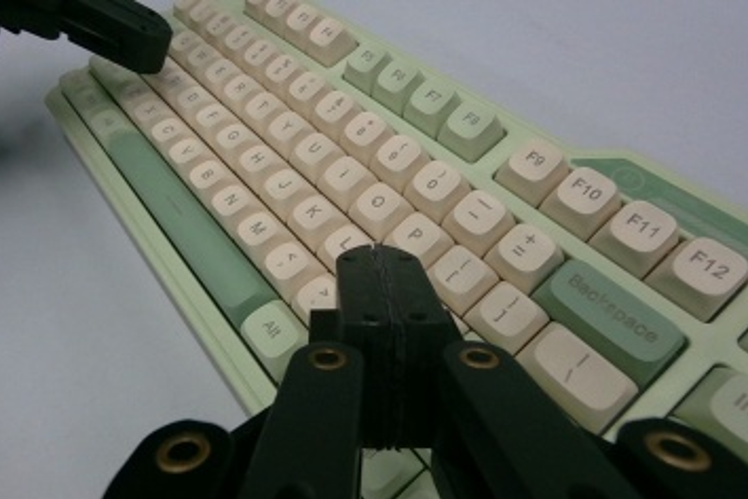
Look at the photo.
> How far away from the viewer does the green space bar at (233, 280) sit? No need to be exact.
That's 6 inches.
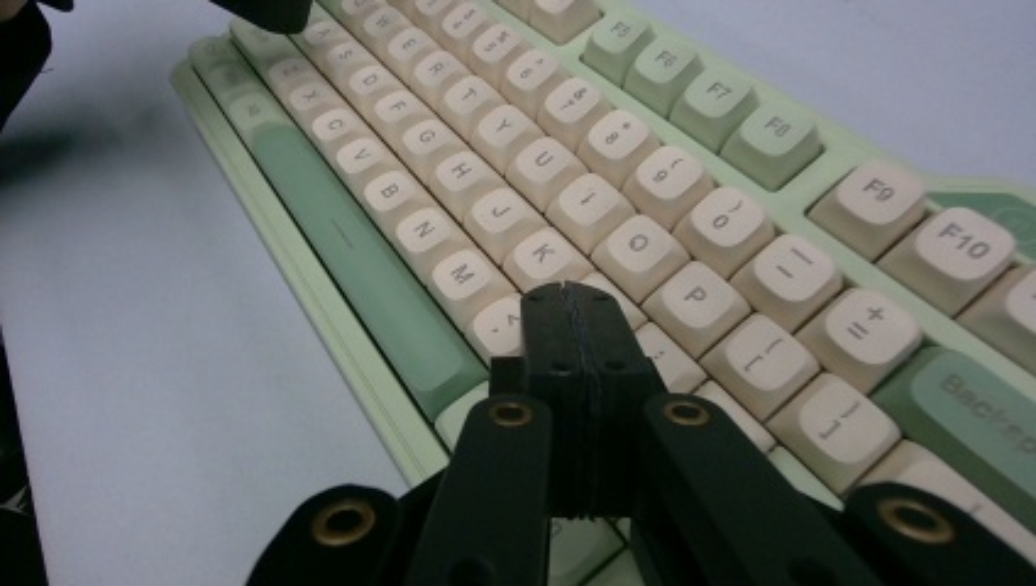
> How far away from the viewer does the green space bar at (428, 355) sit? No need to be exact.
That's 5 inches.
